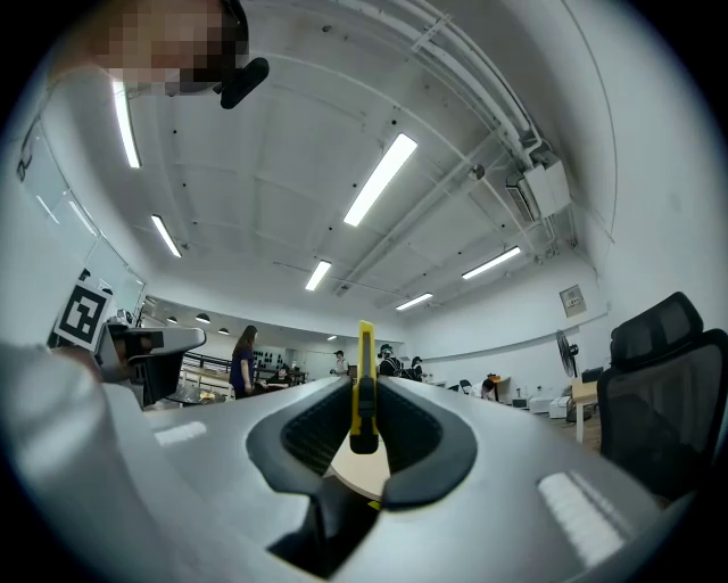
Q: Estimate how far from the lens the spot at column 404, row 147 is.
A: around 122 cm
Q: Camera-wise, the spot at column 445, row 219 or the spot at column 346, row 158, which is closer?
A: the spot at column 346, row 158
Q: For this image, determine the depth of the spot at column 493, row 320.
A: around 377 cm
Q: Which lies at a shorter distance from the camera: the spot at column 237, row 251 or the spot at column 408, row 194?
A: the spot at column 408, row 194
